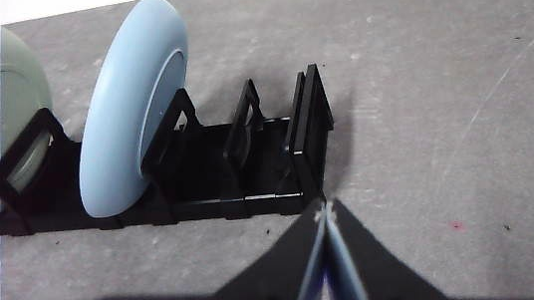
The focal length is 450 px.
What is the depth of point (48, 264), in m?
0.421
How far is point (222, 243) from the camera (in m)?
0.396
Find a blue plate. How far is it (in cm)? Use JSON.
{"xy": [131, 118], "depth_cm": 32.9}
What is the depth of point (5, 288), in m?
0.411
